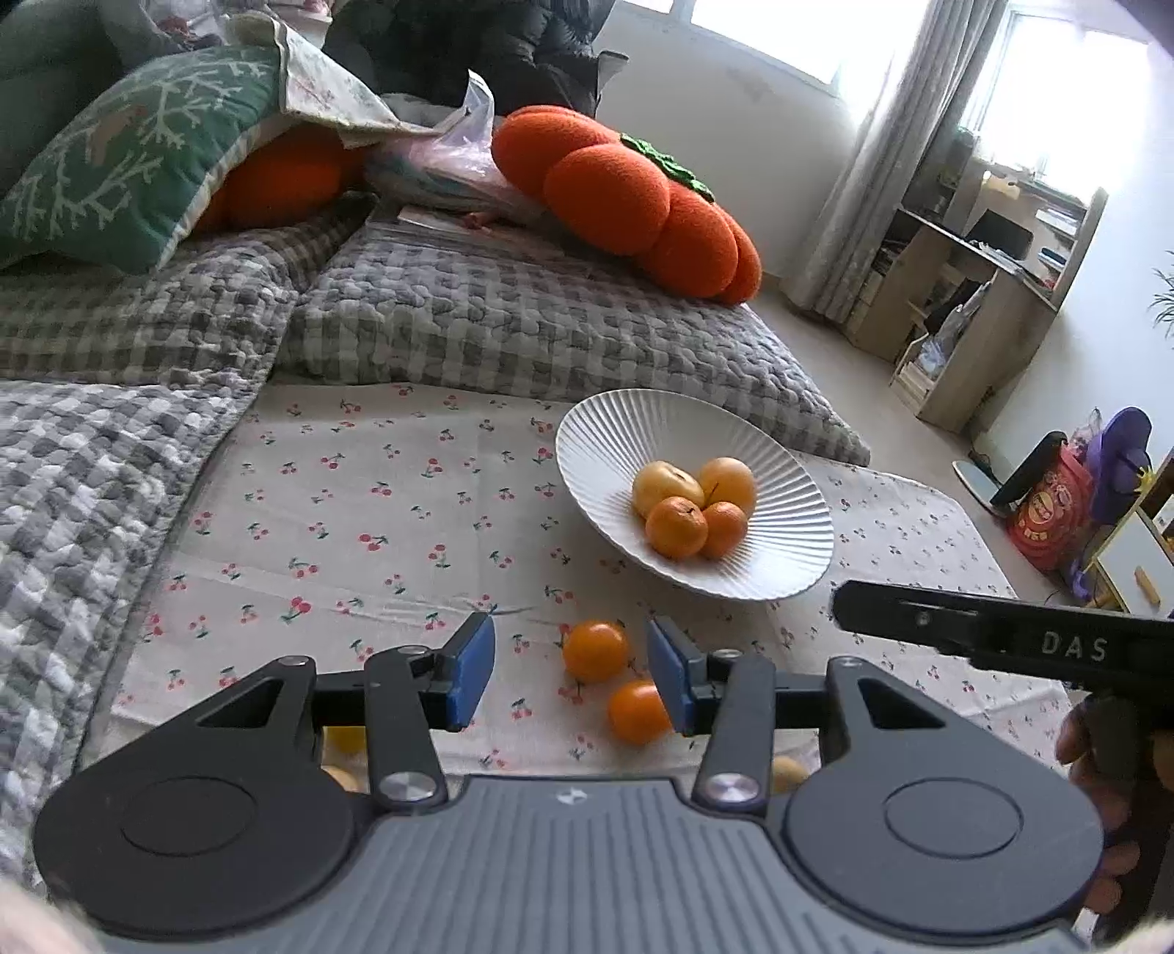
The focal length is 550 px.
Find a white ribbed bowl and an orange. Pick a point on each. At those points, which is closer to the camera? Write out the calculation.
White ribbed bowl: pixel (613, 432), depth ≈ 41.1 cm
Orange: pixel (596, 654), depth ≈ 27.7 cm
Compare the depths: 27.7 < 41.1
Closer: orange
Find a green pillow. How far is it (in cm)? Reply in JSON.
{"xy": [165, 144], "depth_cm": 28.9}
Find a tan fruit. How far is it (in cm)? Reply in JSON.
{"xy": [658, 481], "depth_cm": 35.5}
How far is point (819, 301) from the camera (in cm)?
219.2
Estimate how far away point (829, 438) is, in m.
0.535
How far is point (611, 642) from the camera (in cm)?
28.0
